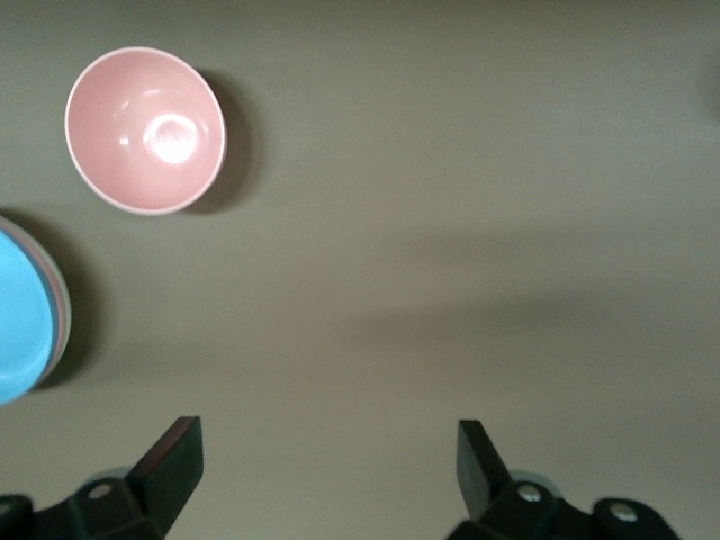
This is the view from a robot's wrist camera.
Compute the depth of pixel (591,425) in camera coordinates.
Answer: 18.6 in
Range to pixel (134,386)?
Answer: 18.4 in
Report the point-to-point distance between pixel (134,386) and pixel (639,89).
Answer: 23.3 in
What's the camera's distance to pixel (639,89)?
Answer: 16.0 in
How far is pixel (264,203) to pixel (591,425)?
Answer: 16.6 in
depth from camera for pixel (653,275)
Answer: 17.3 in
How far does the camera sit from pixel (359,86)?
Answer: 16.0 in
